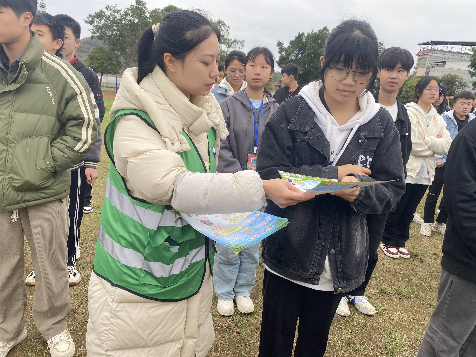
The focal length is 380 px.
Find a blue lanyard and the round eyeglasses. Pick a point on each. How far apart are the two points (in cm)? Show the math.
Blue lanyard: at (255, 121), depth ≈ 193.9 cm
Round eyeglasses: at (345, 71), depth ≈ 112.0 cm
Gap in the image plane ≈ 23.1 cm
Depth gap = 193.9 − 112.0 = 81.9 cm
Straight-line distance = √(gap in the image plane² + depth gap²) = √(23.1² + 81.9²) = 85.1 cm
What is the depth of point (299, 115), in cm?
116.4
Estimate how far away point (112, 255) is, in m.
1.001
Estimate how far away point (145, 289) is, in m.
0.980
